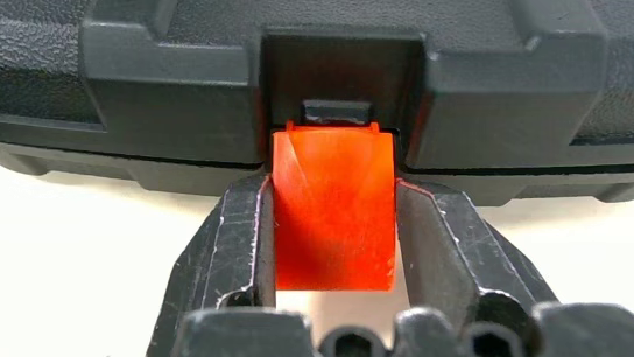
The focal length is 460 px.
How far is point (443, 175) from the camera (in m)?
0.11
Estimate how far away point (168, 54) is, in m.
0.09
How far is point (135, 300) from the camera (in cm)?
12.8
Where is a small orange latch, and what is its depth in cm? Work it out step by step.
Position in the image: (335, 184)
Edges: (333, 127), (333, 289)
Size in the image = 289 - 127 = 162 px
Real size ≈ 3.6 cm
Depth = focal length × real size / size in the image = 460 × 3.6 / 162 = 10.2 cm
